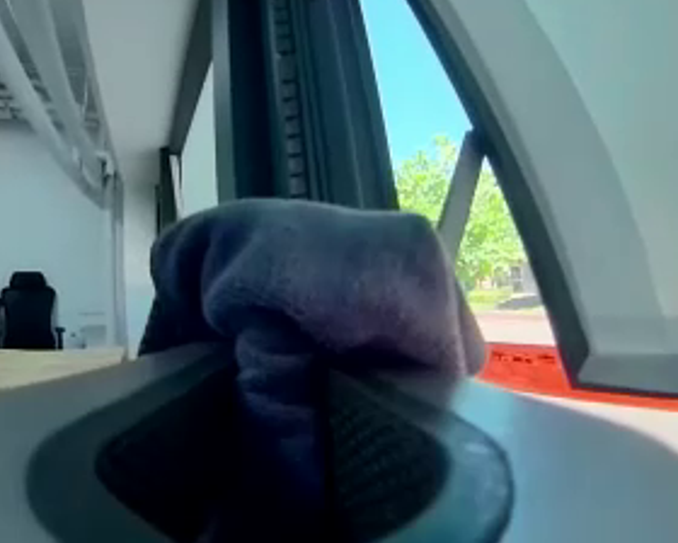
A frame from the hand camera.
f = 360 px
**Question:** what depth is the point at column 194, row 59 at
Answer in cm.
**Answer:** 93.4

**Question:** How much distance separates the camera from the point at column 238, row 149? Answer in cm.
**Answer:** 26.3

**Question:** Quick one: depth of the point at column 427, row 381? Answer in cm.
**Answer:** 9.3

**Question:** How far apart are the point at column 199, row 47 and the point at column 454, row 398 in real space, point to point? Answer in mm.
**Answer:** 1114

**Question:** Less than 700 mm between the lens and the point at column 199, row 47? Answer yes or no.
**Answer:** No

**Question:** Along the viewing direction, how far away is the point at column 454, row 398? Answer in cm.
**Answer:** 8.3

